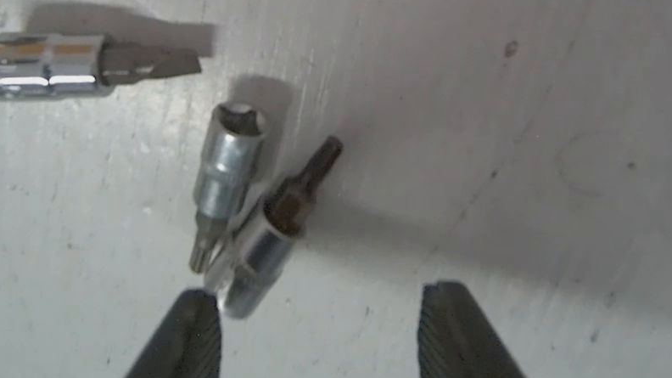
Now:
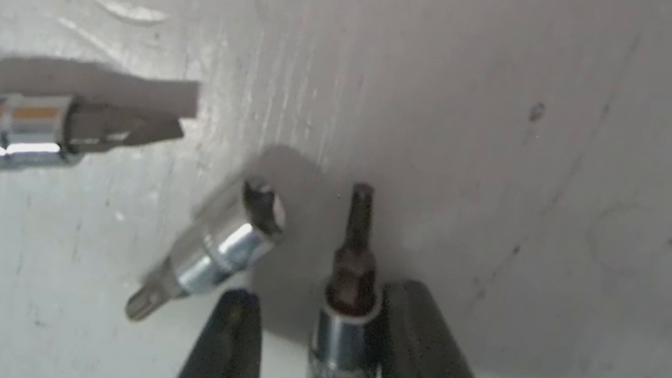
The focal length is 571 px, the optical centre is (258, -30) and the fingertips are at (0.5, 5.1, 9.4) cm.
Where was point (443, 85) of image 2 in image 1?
[428, 26]
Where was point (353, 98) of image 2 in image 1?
[350, 38]
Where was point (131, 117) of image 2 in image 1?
[156, 53]
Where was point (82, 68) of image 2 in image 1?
[112, 12]
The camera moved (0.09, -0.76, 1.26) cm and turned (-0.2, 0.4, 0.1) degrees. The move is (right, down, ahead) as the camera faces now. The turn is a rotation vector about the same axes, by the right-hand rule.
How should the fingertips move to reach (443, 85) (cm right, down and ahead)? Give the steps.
Same point in image 1: (428, 26)
Lens distortion: small
Corrected for the turn = (428, 26) rotated by (0.2, -0.4, -0.1) degrees = (424, 24)
Parallax in y = 24 − 85 = -61 px
Pixels from centre = 24 − (-30) = 54 px
Depth = (focal length × move down − pixels from centre × move ahead) / parallax = (571 × (-0.76) − 54 × 1.26) / (-61) = (-433.96 − 68.04) / (-61) = -502 / (-61) = 8.2 cm
Right of the camera ≈ 2.7 cm
Down from the camera ≈ 1.5 cm
Offset = (right, down, depth) − fingertips = (2.7, 1.5, 8.2) − (0.5, 5.1, 9.4) = (2.2, -3.6, -1.2) cm
If I closed now, would that point be between the fingertips? no
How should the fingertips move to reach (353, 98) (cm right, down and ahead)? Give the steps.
Same point in image 1: (350, 38)
Lens distortion: small
Corrected for the turn = (350, 38) rotated by (0.2, -0.4, -0.1) degrees = (346, 36)
Parallax in y = 36 − 98 = -62 px
Pixels from centre = 36 − (-30) = 66 px
Depth = (focal length × move down − pixels from centre × move ahead) / parallax = (571 × (-0.76) − 66 × 1.26) / (-62) = (-433.96 − 83.16) / (-62) = -517.12 / (-62) = 8.3 cm
Right of the camera ≈ 1.4 cm
Down from the camera ≈ 1.7 cm
Offset = (right, down, depth) − fingertips = (1.4, 1.7, 8.3) − (0.5, 5.1, 9.4) = (0.9, -3.4, -1.1) cm
If I closed now, would that point be between the fingertips? no
